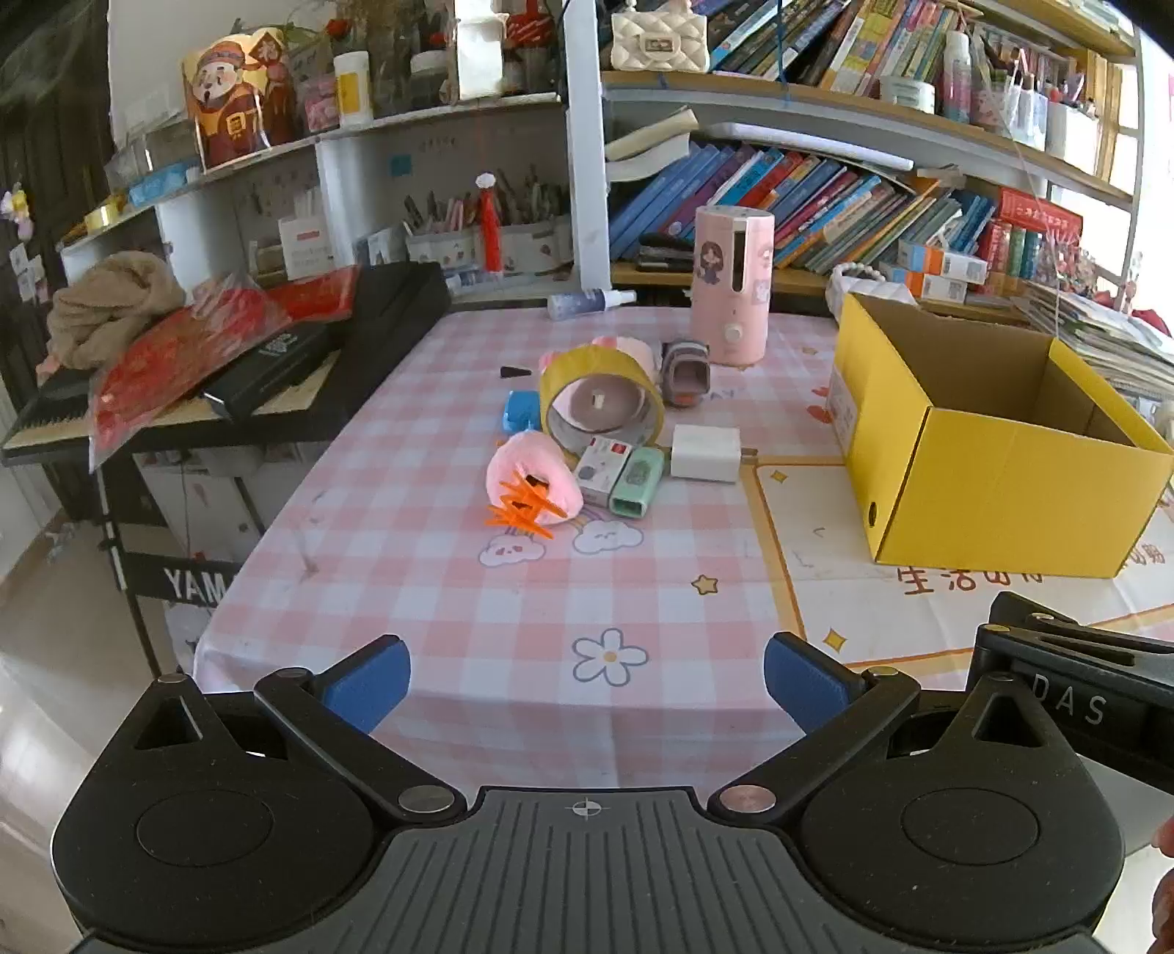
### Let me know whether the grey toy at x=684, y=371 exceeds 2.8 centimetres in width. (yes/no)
yes

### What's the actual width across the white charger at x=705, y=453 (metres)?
0.052 metres

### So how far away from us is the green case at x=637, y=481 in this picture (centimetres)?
37.9 centimetres

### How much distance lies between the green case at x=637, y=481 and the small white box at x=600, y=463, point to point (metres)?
0.033 metres

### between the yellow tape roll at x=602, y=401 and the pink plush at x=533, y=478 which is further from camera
the yellow tape roll

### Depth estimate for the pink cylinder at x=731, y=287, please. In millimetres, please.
509 millimetres

